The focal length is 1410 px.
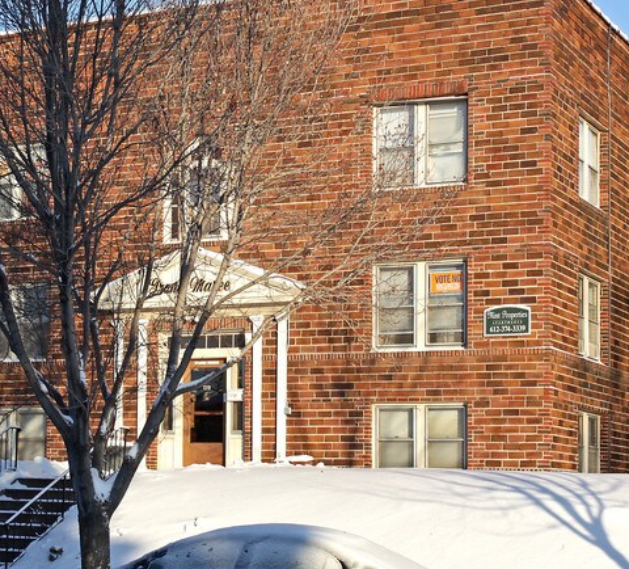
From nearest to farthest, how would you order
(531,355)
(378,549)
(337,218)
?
(378,549)
(337,218)
(531,355)

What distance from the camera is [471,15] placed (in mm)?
25202

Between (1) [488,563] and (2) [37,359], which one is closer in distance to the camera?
(1) [488,563]

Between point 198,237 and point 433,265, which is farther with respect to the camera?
point 433,265

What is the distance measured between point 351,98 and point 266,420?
6.10 metres

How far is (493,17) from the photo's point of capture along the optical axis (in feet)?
82.2

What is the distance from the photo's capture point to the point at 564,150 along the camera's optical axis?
25.4 m

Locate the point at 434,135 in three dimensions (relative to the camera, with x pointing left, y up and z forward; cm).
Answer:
(-219, 271, 2554)

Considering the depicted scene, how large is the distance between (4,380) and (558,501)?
13.0m

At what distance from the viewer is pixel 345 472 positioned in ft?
74.2

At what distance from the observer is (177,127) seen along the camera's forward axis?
16.9 m

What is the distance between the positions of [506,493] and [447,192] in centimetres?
670

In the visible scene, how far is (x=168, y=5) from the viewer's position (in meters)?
17.0

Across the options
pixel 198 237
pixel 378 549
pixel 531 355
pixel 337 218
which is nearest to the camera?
pixel 378 549

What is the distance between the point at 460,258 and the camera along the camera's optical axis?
2501 centimetres

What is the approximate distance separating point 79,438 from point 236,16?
19.1 ft

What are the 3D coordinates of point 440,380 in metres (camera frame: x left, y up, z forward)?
(-2.23, -1.70, 24.77)

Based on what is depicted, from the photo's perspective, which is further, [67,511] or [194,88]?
[67,511]

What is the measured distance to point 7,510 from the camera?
22268 mm

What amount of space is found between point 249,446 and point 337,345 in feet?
8.07

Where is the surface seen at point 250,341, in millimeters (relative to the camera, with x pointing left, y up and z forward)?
(819, -735, 18217)

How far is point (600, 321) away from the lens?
1085 inches

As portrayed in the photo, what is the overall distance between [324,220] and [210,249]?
5568 millimetres
